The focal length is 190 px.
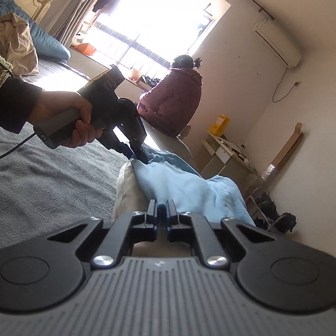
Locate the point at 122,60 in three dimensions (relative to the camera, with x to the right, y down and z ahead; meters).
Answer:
(-0.738, -1.756, 2.759)

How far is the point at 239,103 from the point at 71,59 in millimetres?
2309

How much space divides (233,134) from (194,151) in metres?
0.587

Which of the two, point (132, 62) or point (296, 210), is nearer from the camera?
point (296, 210)

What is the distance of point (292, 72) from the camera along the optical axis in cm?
210.7

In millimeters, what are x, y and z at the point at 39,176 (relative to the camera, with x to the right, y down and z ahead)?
(-252, 19, 319)

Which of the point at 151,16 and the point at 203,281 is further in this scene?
the point at 151,16

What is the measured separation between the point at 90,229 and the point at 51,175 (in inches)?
13.51

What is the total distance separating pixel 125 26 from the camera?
250.5cm

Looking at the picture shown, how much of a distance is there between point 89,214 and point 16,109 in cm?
22.9

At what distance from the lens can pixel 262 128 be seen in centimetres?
227.3

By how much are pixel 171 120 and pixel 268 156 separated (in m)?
1.229

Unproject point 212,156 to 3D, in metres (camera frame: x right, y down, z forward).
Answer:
(0.478, -0.128, 2.051)

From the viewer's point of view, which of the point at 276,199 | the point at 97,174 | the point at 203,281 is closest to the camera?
the point at 203,281

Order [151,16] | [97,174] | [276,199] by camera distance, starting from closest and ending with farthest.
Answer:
1. [97,174]
2. [276,199]
3. [151,16]

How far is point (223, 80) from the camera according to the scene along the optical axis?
2.241 meters

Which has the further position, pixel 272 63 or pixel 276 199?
pixel 272 63

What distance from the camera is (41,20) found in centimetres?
132.4

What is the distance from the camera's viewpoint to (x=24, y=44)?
1.784 feet

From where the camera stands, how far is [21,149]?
1.096 ft

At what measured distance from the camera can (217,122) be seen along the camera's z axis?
2277 millimetres

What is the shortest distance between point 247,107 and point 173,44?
62.45 inches

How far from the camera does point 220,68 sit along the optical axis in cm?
218.6
